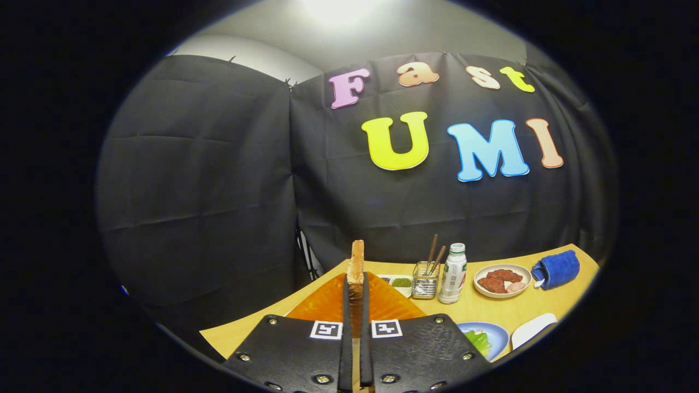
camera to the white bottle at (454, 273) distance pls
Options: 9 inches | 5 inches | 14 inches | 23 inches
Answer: 14 inches
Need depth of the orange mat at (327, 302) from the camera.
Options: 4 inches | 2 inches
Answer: 4 inches
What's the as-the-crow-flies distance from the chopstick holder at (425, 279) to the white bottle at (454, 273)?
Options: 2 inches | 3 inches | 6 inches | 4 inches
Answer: 4 inches
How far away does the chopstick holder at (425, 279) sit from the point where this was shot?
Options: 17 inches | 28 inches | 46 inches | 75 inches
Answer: 17 inches
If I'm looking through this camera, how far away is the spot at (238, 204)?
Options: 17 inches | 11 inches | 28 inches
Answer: 28 inches
